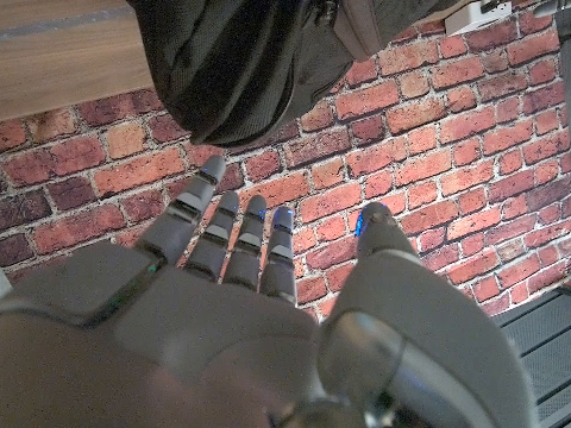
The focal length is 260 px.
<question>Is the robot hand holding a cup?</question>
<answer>No, the robot hand is not holding a cup.</answer>
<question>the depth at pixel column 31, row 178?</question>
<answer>The camera is 0.52 m from pixel column 31, row 178.</answer>
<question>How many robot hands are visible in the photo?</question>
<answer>One robot hand</answer>
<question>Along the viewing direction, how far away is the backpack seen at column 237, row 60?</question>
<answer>About 0.18 m from the camera.</answer>
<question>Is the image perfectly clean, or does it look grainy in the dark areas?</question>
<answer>Grainy in the dark areas</answer>
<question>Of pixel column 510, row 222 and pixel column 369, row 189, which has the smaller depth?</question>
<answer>Pixel column 369, row 189 is nearer the lens.</answer>
